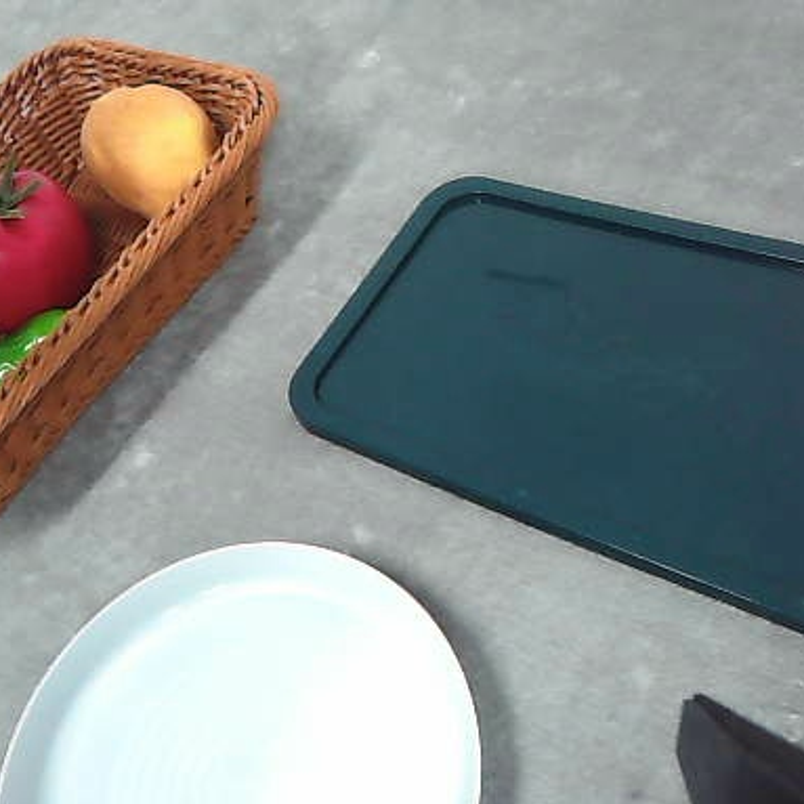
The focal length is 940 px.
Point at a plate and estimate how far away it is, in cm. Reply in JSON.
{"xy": [240, 788], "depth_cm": 35.0}
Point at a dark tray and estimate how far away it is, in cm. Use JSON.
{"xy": [744, 414], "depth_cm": 36.9}
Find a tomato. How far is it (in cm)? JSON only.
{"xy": [7, 250], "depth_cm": 45.8}
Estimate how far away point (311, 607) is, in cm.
37.8
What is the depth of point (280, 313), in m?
0.478
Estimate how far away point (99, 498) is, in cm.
45.0
